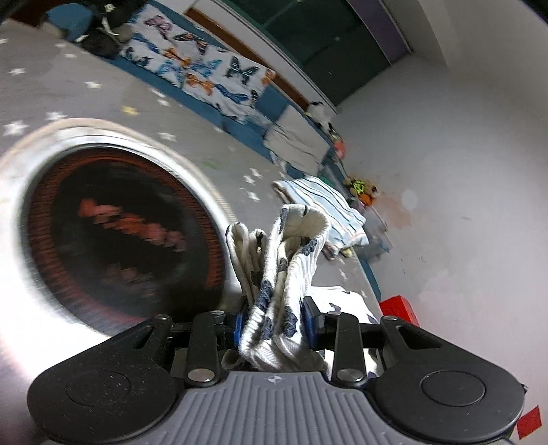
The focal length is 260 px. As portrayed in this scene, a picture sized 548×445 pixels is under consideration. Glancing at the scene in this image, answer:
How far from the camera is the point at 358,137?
248.5cm

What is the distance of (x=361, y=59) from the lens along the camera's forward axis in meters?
2.348

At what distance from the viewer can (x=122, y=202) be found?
0.204 m

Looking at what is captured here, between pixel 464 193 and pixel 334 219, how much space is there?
173.1cm

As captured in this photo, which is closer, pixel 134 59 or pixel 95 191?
pixel 95 191

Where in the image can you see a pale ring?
[113,233]

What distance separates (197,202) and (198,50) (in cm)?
163.4

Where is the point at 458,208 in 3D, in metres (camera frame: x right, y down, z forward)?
(1.406, -0.260, 1.587)

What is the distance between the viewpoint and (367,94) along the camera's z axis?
2.555 meters

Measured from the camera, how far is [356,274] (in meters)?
0.593

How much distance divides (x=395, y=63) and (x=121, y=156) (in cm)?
346.9

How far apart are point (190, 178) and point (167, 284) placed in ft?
0.531

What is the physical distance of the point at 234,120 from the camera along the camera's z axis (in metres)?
1.686

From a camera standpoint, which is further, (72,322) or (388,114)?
(388,114)

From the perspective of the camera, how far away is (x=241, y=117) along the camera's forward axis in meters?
1.719

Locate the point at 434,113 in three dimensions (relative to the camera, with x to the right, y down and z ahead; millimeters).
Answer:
(1529, -1241, 1890)

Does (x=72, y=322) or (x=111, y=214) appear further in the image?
(x=111, y=214)

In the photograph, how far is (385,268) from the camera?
190.7cm
